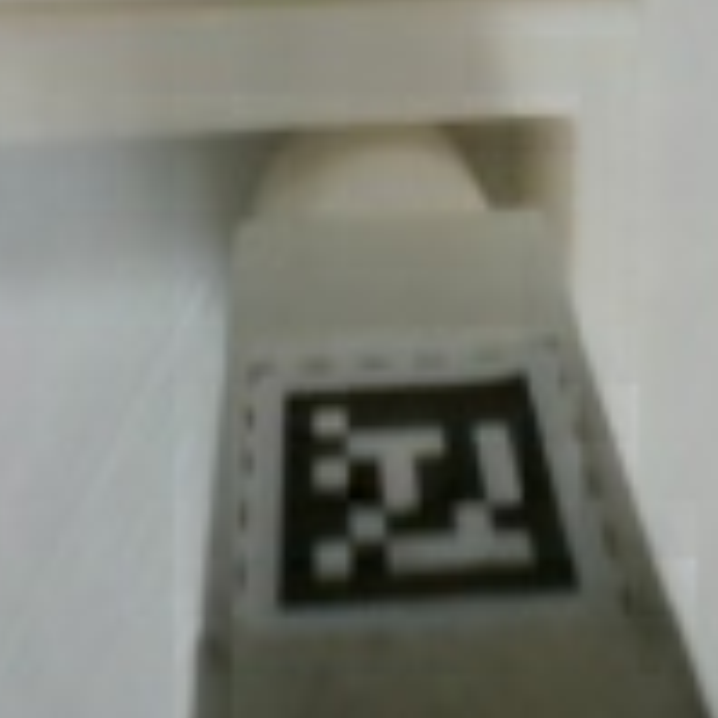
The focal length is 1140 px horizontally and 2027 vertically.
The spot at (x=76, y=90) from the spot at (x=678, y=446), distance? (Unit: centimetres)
Approx. 6.6 centimetres.
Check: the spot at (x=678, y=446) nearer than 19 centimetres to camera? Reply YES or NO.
YES.
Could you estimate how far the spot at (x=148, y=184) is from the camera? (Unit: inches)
Approx. 5.4 inches.
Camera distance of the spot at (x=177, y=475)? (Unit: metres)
Approx. 0.145 metres.
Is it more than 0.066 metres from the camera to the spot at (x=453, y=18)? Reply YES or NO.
YES.
